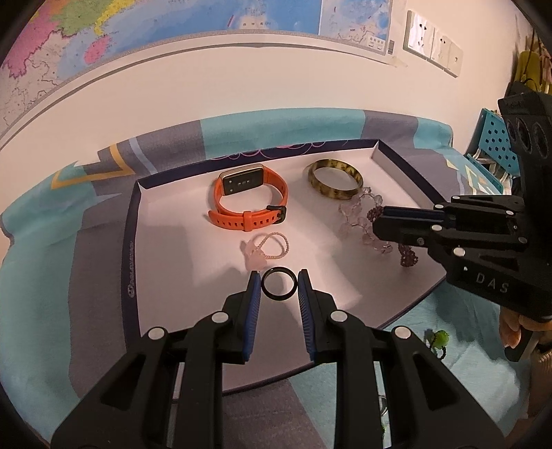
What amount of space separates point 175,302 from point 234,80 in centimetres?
24.6

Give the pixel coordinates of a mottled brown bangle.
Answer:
(333, 193)

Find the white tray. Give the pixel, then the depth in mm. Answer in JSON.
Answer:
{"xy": [129, 261], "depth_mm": 121}

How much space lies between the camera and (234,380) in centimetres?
10.1

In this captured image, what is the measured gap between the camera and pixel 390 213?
0.138m

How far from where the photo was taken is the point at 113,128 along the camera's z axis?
18.7 cm

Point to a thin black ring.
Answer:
(278, 297)

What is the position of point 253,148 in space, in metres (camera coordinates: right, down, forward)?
(-0.032, -0.098, 0.269)

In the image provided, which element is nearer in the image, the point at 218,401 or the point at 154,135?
the point at 218,401

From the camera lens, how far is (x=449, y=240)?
3.51 inches

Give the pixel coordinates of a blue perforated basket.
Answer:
(493, 141)

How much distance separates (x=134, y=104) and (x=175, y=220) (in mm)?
160

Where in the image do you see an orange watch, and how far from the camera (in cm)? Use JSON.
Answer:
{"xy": [248, 221], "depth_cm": 16.5}

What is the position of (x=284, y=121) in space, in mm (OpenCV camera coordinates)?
(9, -136, 262)

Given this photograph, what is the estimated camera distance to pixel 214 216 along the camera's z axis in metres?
0.166

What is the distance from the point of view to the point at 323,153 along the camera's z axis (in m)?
0.236

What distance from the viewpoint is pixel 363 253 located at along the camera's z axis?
0.167 meters

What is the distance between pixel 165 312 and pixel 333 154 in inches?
9.36

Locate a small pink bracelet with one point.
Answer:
(255, 256)

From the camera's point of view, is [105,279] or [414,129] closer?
[105,279]

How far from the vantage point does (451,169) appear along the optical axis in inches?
11.46

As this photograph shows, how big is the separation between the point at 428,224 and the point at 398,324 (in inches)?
3.05

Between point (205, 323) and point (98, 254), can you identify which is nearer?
point (205, 323)
